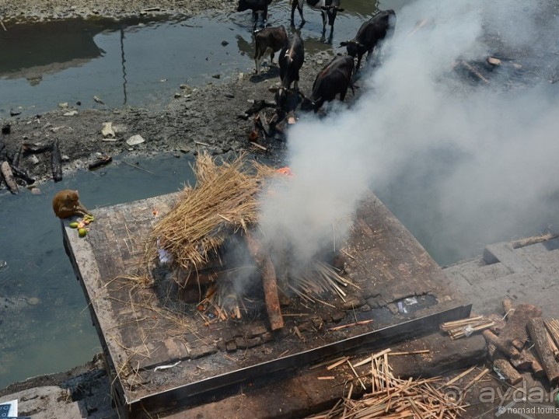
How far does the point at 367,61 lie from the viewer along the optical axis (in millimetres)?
14046

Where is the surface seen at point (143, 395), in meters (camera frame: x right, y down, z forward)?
(-1.25, 1.71, 5.16)

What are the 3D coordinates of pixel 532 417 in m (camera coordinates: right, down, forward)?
(2.62, 2.14, 5.86)

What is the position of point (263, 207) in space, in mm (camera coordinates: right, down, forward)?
(-166, -17, 5998)

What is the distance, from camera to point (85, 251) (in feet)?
21.3

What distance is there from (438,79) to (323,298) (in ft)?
27.2

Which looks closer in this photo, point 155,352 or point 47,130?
point 155,352

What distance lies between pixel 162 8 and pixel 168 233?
1144cm

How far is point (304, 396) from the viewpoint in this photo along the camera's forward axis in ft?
18.2

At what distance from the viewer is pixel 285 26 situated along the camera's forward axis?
51.7ft

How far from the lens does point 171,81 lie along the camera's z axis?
12555 mm

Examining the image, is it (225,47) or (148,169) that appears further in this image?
(225,47)

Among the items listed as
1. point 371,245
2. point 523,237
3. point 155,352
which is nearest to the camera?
point 155,352

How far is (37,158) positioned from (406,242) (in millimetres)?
6634

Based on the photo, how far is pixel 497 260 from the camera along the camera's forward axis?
790cm

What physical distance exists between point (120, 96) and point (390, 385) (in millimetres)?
8672

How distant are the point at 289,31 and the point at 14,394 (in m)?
12.0

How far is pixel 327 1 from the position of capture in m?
15.1

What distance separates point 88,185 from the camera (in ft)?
31.1

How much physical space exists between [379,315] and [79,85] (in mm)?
9006

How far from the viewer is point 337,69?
11.3 metres

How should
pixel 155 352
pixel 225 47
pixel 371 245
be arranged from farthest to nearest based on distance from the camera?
pixel 225 47 → pixel 371 245 → pixel 155 352

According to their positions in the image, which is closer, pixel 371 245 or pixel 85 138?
pixel 371 245
